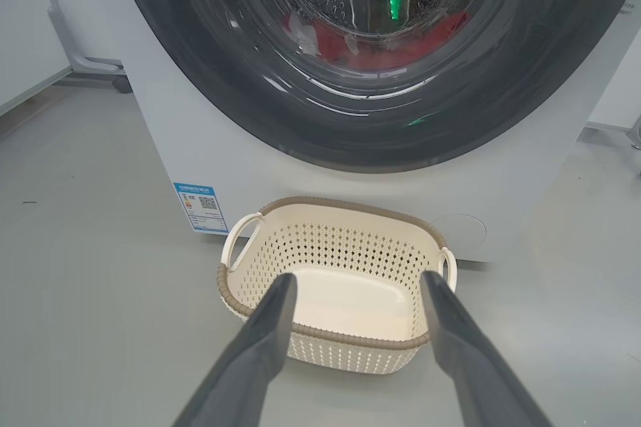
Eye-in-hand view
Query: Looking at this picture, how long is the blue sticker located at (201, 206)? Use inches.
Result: 3 inches
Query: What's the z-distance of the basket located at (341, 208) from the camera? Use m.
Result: 0.44 meters
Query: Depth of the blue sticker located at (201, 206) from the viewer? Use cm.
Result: 47 centimeters
